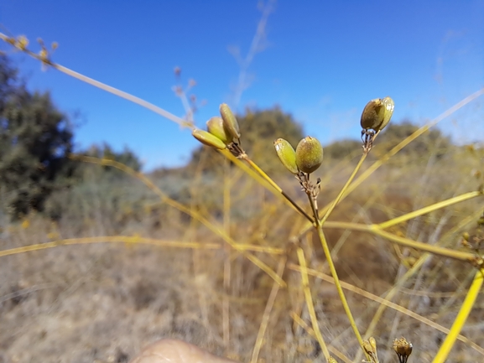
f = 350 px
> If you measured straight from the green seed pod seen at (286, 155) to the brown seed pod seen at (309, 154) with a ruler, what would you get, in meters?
0.007 meters
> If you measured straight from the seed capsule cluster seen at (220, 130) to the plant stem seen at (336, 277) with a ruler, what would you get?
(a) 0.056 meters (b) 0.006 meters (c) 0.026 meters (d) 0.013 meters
a
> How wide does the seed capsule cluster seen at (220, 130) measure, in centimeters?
1.3 centimeters
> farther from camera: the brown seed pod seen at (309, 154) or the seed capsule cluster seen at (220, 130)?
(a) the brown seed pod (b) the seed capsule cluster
b
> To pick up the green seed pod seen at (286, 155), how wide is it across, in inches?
0.2 inches
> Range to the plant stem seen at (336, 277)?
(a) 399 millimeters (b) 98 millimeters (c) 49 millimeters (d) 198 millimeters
b
